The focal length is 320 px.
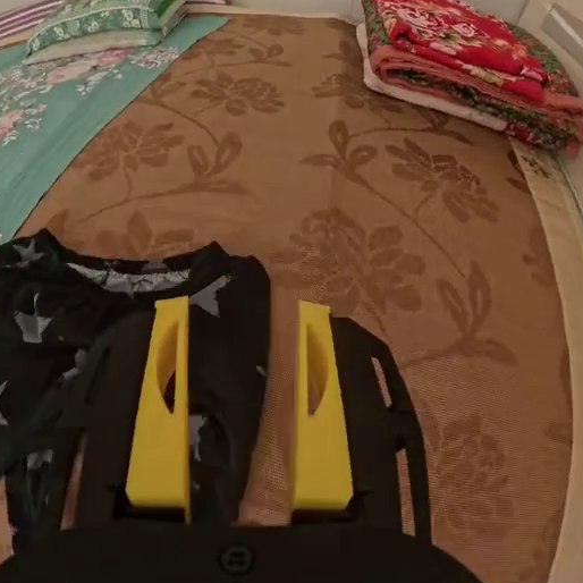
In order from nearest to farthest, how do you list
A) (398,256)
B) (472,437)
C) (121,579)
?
(121,579)
(472,437)
(398,256)

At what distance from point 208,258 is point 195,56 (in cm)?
62.0

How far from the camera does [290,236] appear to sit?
401 millimetres

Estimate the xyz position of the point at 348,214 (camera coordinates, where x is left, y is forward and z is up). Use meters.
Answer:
(-0.079, 0.427, 0.103)

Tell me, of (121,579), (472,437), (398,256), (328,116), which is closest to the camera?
(121,579)

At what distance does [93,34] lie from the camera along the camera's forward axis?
25.69 inches

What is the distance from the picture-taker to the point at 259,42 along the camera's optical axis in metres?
0.696

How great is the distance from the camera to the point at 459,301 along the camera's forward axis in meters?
0.392

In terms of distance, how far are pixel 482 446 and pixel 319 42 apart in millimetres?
935

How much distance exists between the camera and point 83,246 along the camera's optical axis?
14.70 inches

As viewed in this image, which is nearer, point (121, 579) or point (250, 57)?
point (121, 579)

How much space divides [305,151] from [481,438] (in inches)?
18.18

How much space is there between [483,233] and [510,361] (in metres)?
0.198

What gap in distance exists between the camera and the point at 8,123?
0.499 meters

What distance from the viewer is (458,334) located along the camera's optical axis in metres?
0.372

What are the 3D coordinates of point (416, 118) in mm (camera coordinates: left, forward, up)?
(-264, 578, 344)

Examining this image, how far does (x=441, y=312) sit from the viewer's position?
15.02 inches

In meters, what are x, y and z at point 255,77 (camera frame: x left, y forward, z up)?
(0.058, 0.598, 0.458)

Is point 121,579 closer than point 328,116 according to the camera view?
Yes

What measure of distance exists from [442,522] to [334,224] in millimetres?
376

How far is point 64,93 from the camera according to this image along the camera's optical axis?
552 millimetres

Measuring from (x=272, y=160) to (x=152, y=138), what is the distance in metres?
0.217
